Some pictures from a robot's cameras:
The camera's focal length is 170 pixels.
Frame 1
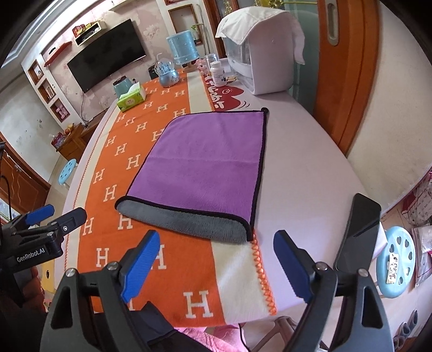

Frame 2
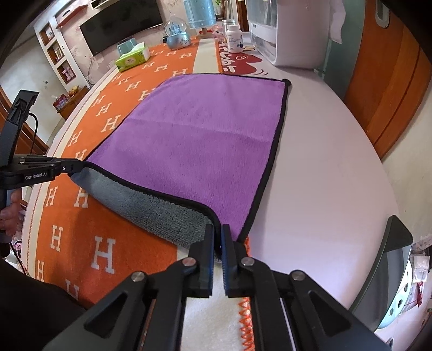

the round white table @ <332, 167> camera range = 182mm
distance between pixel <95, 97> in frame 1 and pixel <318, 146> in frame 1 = 2788mm
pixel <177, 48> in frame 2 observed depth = 506mm
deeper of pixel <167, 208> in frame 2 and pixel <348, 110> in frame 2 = Pixel <348, 110> in frame 2
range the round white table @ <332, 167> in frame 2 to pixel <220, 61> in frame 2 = 400mm
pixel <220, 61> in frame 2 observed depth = 367mm
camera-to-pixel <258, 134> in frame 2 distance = 214mm
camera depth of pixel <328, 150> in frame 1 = 307mm
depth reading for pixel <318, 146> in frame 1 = 319mm
